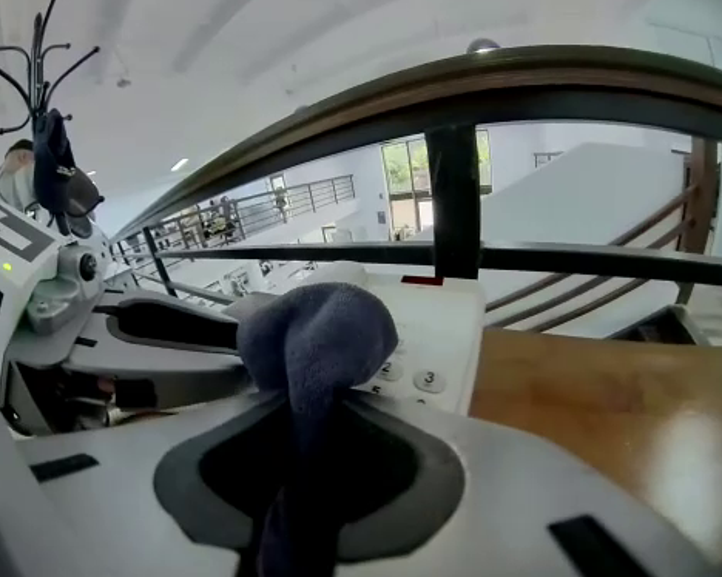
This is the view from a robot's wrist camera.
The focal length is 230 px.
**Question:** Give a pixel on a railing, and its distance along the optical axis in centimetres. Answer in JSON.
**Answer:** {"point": [465, 168], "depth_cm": 25.1}

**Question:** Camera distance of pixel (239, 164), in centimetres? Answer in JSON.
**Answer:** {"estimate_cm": 33.5}

